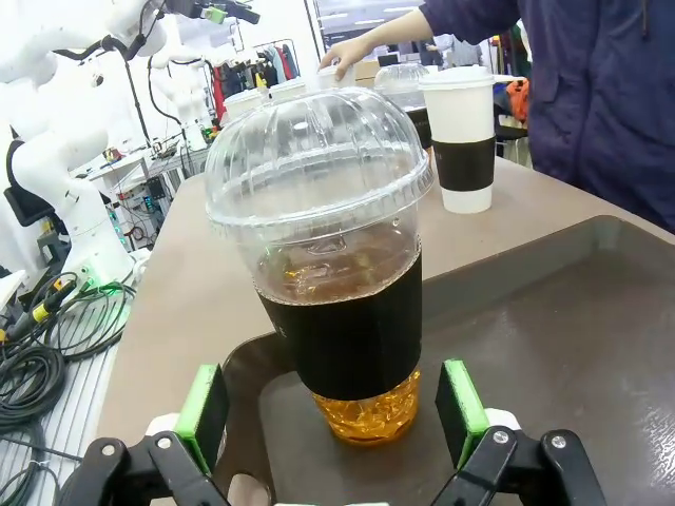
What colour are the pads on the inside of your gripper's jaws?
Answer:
The pads on my gripper's jaws are green and black.
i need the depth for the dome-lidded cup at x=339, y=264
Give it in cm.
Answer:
12.9
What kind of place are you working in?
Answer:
I'm in a bright indoor workspace that looks like a robotics lab.
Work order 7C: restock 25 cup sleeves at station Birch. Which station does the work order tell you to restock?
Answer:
The work order says to restock station Birch.
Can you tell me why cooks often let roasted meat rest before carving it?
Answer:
Resting helps the meat hold on to its juices when it is carved.
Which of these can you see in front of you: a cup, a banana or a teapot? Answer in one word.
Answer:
Cup
